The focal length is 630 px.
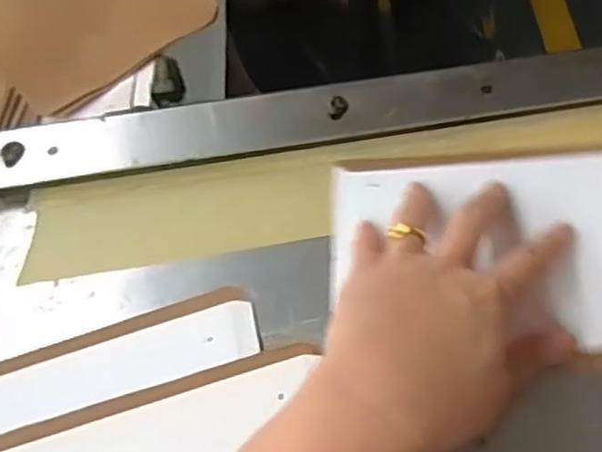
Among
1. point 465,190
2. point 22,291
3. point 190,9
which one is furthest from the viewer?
point 190,9

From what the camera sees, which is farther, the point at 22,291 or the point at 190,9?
the point at 190,9

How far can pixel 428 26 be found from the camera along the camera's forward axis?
4.737 ft

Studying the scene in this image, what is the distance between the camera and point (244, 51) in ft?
5.42

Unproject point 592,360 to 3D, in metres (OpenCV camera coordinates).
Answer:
(0.144, 0.068, 0.292)

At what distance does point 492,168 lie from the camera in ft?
1.16

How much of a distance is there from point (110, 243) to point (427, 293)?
0.20 metres

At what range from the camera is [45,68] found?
2.009 feet

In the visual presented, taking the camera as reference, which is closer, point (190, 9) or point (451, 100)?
point (451, 100)

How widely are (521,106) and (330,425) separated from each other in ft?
0.75

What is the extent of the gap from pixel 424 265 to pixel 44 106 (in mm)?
429

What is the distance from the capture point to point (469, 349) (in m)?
0.25

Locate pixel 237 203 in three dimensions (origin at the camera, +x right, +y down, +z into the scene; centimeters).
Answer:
(-3.3, -1.4, 39.6)

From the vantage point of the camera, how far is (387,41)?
1.15 m

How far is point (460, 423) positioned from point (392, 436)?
0.094ft

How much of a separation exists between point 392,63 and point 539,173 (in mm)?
878

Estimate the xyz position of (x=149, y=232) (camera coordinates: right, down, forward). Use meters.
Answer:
(-0.079, 0.002, 0.394)

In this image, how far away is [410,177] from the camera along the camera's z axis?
361 millimetres

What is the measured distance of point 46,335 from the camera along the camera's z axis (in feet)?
1.21

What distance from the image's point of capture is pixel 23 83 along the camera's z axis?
0.61 m

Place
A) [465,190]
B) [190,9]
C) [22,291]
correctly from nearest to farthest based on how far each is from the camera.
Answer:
[465,190] < [22,291] < [190,9]

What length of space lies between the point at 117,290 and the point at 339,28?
123.2 centimetres
